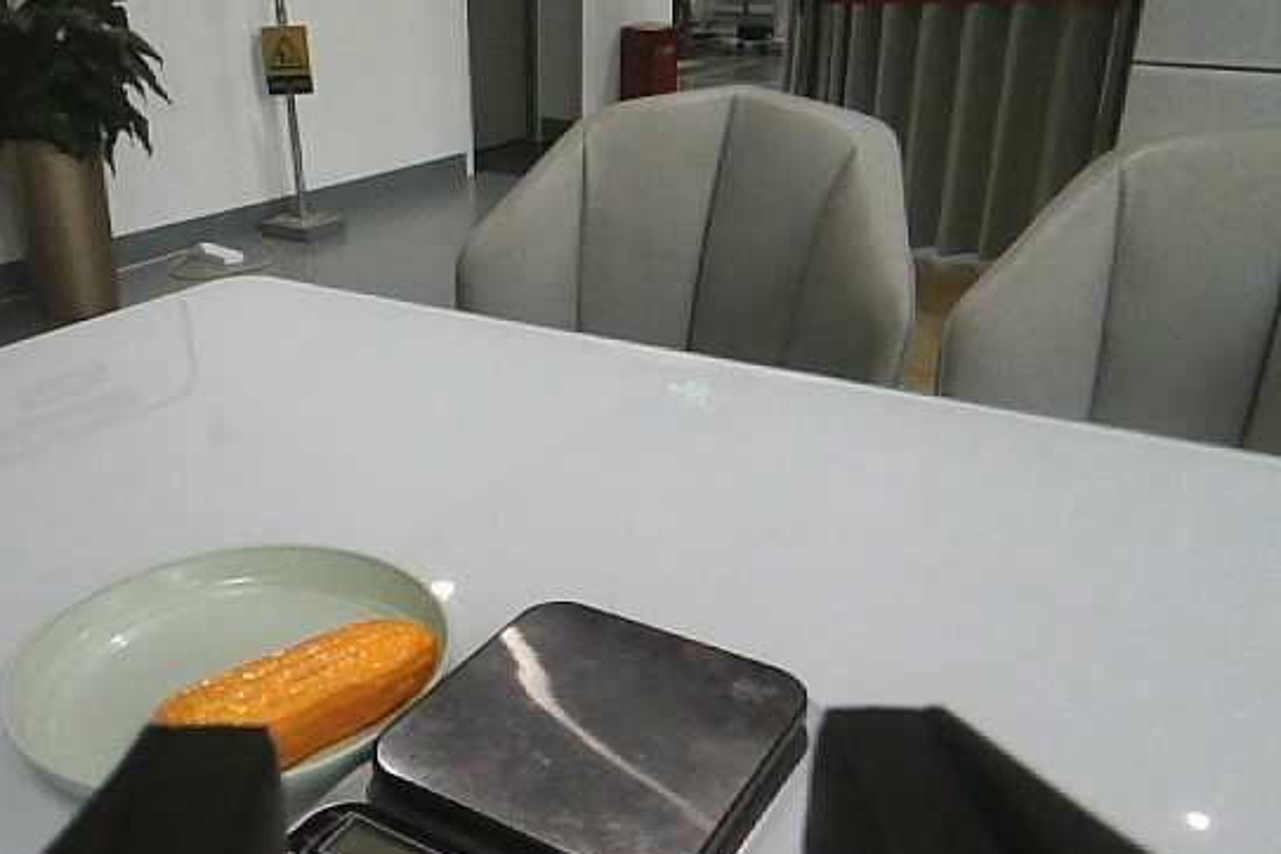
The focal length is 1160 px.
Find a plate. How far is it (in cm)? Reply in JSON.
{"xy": [192, 616], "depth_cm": 59.5}
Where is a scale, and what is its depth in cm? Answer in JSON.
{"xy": [543, 826], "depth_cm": 41.0}
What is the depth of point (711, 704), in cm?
47.0
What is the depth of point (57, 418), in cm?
86.9
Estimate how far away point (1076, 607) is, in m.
0.602
